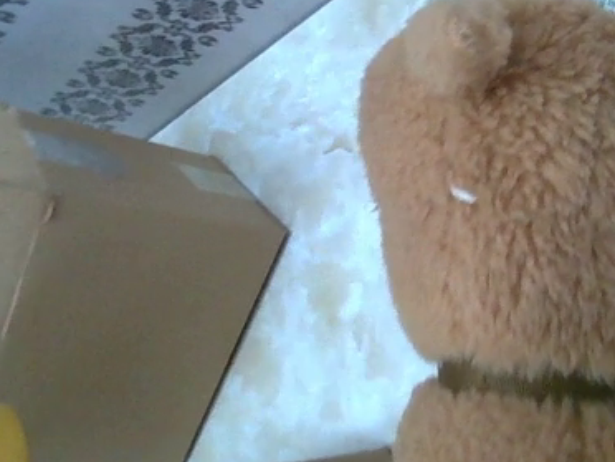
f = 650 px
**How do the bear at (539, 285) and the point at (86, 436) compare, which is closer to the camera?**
bear at (539, 285)

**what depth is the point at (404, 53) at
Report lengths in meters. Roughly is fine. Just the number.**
0.18

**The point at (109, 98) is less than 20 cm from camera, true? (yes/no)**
no

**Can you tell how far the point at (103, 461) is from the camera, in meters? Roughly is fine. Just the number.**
0.48

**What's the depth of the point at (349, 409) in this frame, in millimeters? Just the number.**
400

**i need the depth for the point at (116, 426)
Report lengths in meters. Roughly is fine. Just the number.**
0.47

